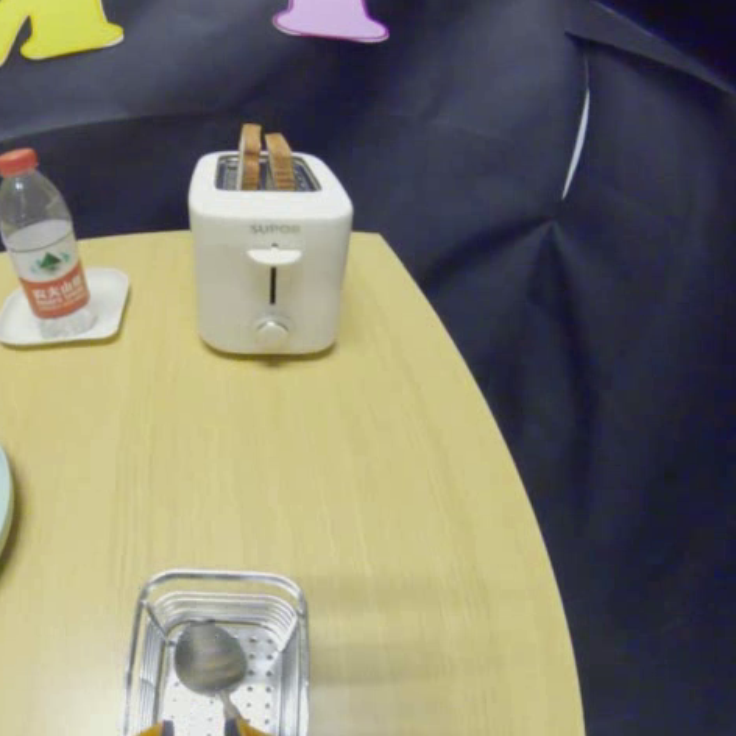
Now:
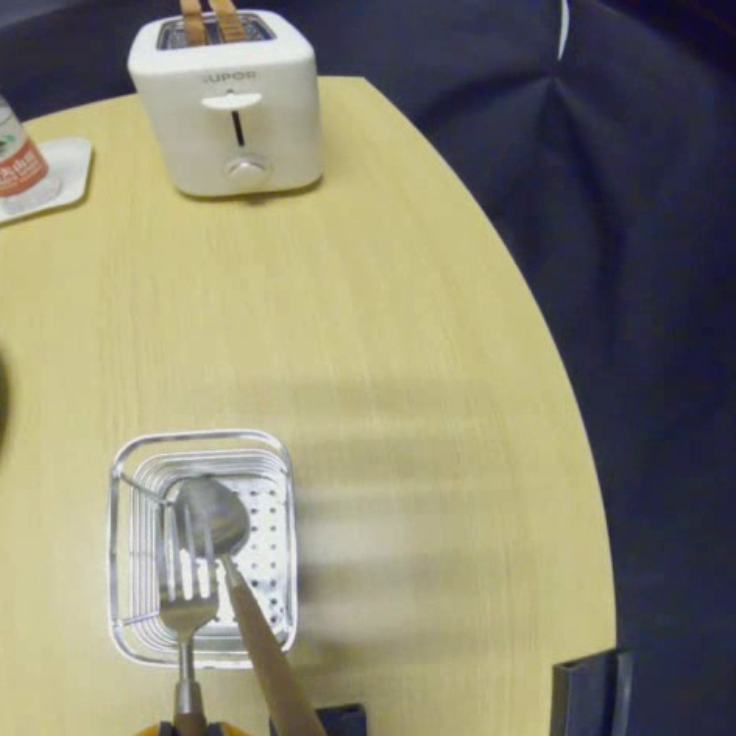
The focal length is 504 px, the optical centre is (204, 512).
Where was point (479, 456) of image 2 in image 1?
[460, 611]
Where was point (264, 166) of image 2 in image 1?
[288, 327]
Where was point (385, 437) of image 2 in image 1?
[376, 593]
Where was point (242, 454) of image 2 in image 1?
[254, 600]
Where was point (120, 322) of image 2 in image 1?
[139, 464]
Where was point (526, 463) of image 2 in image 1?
[503, 616]
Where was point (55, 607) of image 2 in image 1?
[38, 728]
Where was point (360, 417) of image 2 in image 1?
[354, 574]
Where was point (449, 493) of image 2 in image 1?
[432, 645]
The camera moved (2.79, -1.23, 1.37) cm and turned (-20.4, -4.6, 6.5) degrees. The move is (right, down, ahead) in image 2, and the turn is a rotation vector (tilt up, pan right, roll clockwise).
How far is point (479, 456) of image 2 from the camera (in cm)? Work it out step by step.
Match in image 1: (460, 611)
Lens distortion: too large to triangulate
Estimated depth: about 29.0 cm
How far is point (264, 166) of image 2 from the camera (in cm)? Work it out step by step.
Match in image 1: (288, 327)
Lens distortion: too large to triangulate
Estimated depth: about 28.7 cm
